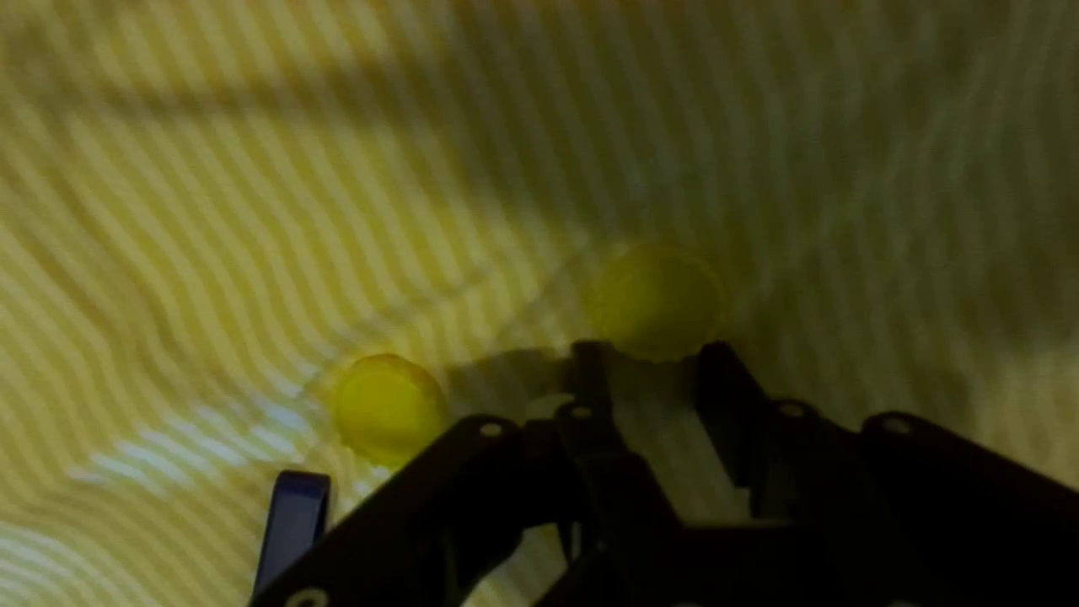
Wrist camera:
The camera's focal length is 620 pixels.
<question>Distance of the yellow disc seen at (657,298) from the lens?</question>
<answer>Depth: 151 millimeters.</answer>
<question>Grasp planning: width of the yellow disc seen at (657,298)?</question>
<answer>32 millimeters</answer>
